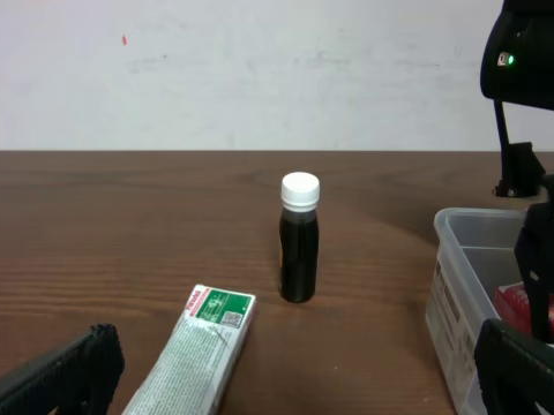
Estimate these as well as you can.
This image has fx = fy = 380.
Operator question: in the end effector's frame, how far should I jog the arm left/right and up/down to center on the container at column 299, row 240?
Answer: right: 1 cm; down: 8 cm
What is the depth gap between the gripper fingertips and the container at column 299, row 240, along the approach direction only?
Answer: 19 cm
